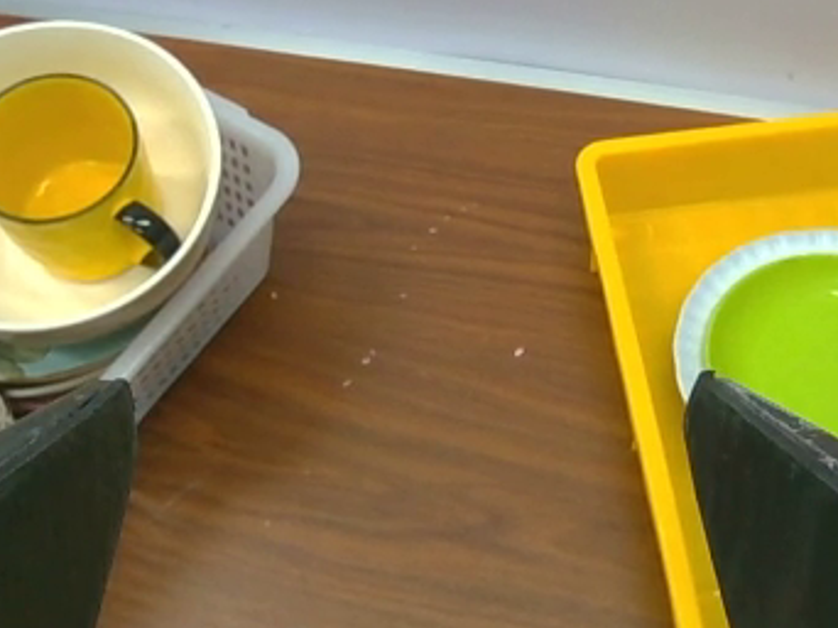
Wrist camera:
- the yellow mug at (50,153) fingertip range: 0.443 metres
